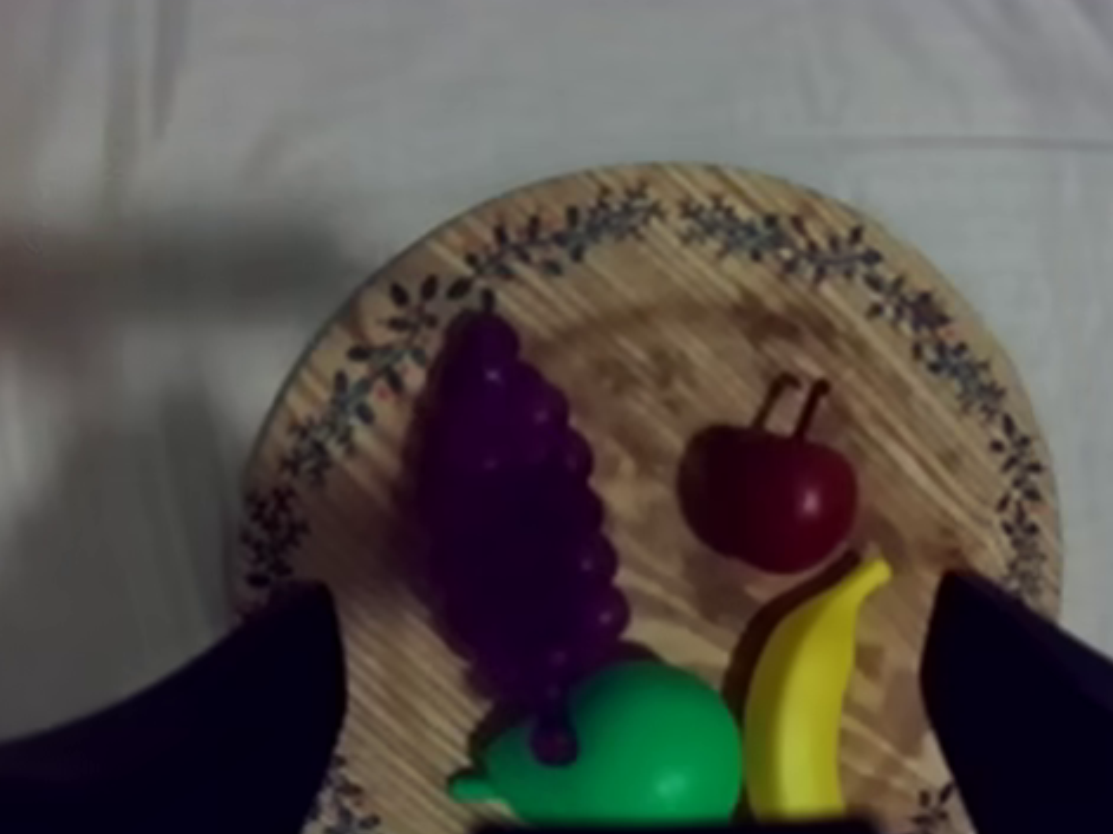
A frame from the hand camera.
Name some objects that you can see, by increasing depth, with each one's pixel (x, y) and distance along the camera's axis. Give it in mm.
- purple grape bunch: [521, 561], 260 mm
- green toy pear: [655, 743], 268 mm
- red toy cherry: [766, 499], 295 mm
- yellow toy banana: [792, 709], 304 mm

